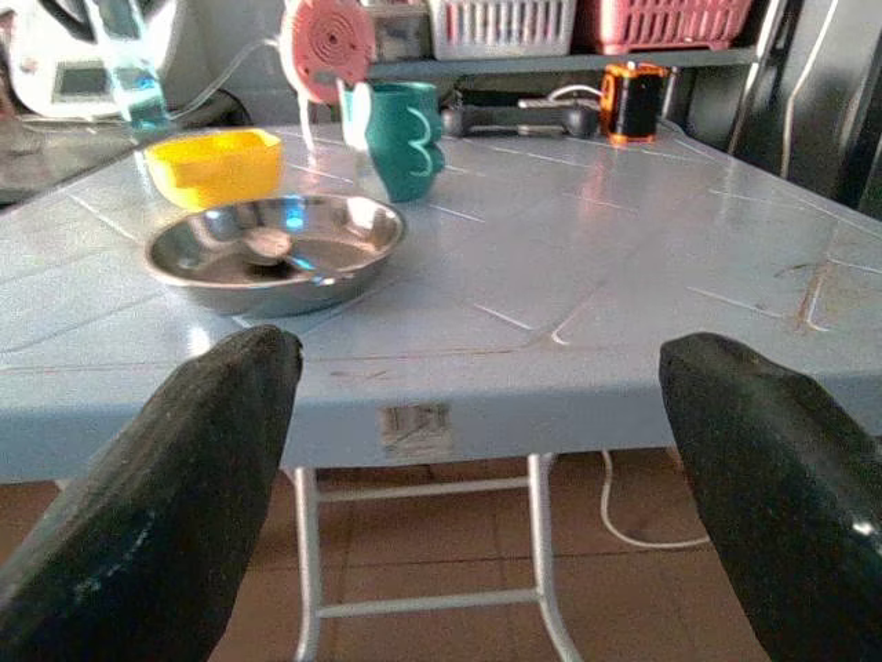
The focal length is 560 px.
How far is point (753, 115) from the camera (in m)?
0.921
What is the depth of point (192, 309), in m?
0.324
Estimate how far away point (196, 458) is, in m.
0.063
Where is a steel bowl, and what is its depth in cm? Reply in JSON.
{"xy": [350, 233], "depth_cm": 39.0}
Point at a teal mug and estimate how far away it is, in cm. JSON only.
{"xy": [393, 127], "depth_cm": 45.0}
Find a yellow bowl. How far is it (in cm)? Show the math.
Location: (207, 171)
Edge pixels: (153, 179), (280, 160)
Size in the image = sqrt((280 - 153)^2 + (179 - 160)^2) = 128 px
Actual size: about 9.9 cm
Distance from the camera = focal length * actual size / size in the image = 560 * 9.9 / 128 = 43.3 cm
